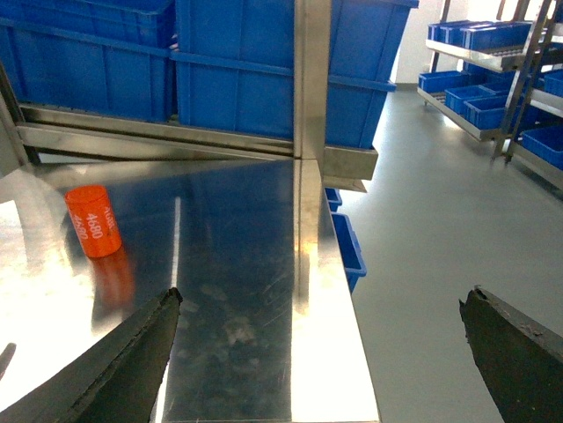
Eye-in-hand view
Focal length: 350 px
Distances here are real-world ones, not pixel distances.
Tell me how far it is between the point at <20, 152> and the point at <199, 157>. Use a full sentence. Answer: The direct distance between the point at <20, 152> and the point at <199, 157> works out to 36.8 cm.
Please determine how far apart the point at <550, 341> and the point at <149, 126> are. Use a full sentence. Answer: Going straight from the point at <550, 341> to the point at <149, 126> covers 80.5 cm.
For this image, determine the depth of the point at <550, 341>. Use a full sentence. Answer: From where the picture was taken, the point at <550, 341> is about 7.4 cm away.
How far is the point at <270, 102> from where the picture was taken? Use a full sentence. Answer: From where the picture was taken, the point at <270, 102> is about 77.6 cm away.
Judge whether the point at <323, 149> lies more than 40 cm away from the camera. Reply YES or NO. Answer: YES
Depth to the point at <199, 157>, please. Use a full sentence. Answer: The estimated depth of the point at <199, 157> from the camera is 76.2 cm.
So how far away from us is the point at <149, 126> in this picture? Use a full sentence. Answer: The depth at the point at <149, 126> is 76.2 cm.
